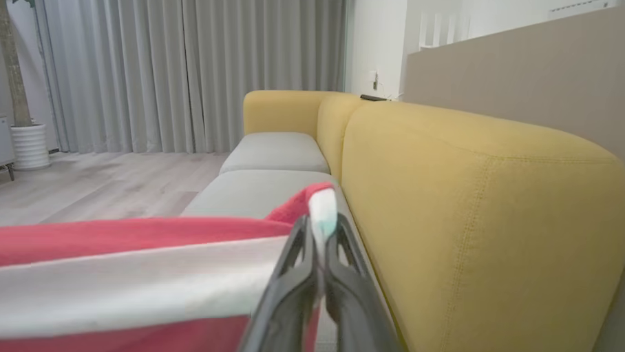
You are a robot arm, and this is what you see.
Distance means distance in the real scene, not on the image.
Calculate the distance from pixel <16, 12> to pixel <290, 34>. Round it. 242 cm
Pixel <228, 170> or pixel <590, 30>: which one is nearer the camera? pixel <590, 30>
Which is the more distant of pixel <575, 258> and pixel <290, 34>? pixel <290, 34>
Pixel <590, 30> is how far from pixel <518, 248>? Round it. 46 cm
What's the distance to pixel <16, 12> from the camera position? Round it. 297 cm
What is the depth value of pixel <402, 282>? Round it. 67 cm
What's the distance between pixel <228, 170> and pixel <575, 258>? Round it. 142 cm
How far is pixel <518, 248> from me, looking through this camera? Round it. 48 cm
